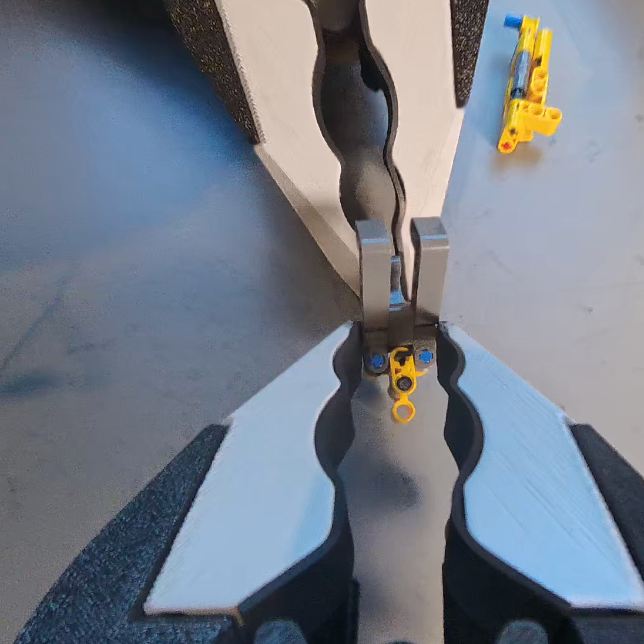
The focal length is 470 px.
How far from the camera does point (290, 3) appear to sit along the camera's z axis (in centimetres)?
14.6

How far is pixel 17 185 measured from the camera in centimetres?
21.8

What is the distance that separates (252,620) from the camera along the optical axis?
0.06 metres

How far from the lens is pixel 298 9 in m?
0.15

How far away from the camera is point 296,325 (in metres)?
0.19

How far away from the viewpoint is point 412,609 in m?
0.14

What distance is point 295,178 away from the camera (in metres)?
0.16
